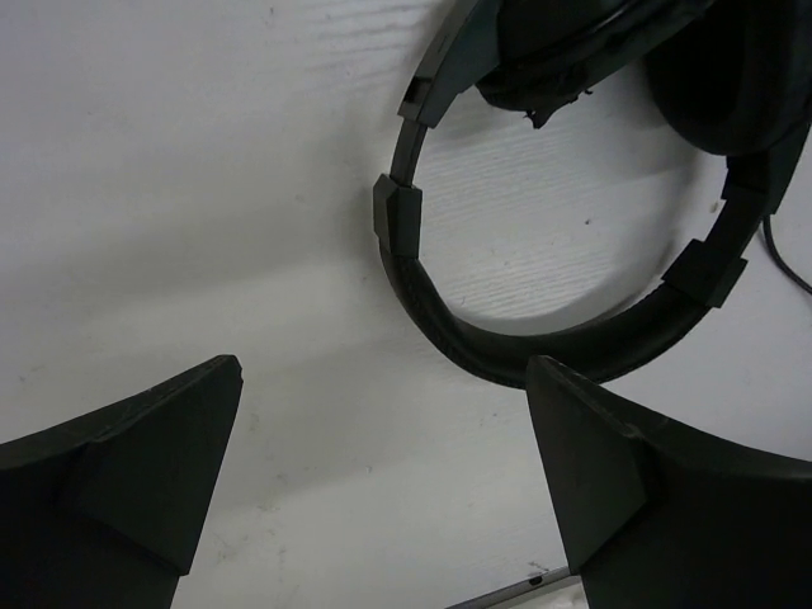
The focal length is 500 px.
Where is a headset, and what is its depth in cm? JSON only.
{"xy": [728, 62], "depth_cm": 18.7}
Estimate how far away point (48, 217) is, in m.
0.19
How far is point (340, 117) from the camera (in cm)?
19.8
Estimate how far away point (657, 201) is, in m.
0.24
